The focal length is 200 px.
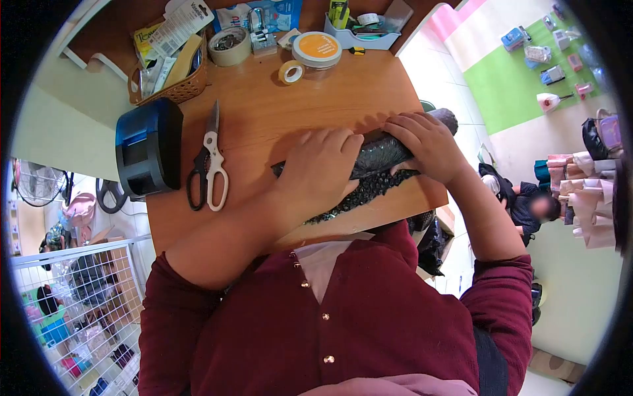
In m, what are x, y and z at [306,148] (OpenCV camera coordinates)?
(-0.014, -0.069, 0.242)

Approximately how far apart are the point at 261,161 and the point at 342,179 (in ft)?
0.487

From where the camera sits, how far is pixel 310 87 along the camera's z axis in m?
0.342

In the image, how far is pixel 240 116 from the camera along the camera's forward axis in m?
0.318

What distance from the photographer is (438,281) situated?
1.150m

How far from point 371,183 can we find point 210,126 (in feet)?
0.986

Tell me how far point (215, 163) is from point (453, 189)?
1.309ft

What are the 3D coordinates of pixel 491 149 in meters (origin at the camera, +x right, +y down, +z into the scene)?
(1.508, -0.484, 1.230)

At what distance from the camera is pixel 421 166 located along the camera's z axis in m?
0.291

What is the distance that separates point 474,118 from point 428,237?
4.223 ft

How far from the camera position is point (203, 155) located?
0.300 meters

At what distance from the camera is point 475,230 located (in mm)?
266

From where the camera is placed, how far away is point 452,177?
0.885 ft

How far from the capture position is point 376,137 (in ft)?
0.939

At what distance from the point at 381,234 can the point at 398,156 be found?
0.736ft

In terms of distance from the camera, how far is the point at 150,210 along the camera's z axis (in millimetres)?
288

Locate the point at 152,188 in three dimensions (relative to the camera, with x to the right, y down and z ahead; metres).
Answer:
(-0.282, -0.029, 0.261)
